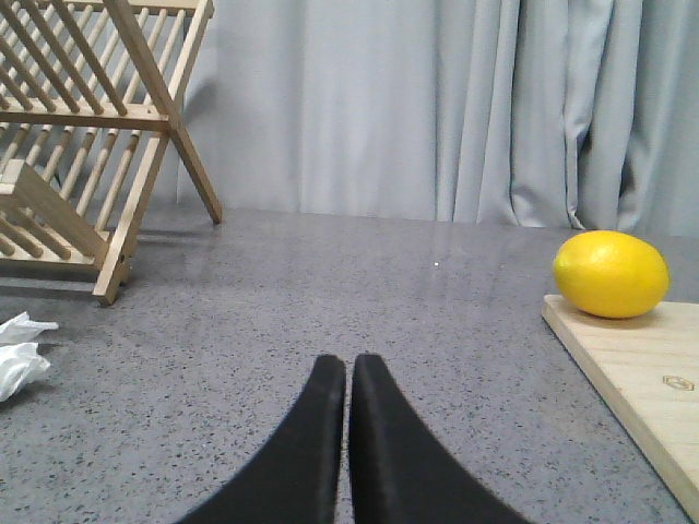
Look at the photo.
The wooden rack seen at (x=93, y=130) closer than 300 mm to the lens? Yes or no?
no
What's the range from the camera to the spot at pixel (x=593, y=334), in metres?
Roughly 0.372 m.
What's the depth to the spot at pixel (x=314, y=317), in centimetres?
Depth: 42.0 cm.
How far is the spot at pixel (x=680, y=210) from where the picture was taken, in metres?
About 0.781 m from the camera.
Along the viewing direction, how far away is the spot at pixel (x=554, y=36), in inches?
Somewhere near 26.5 in.
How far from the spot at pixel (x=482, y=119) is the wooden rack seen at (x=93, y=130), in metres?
Estimated: 0.468 m.
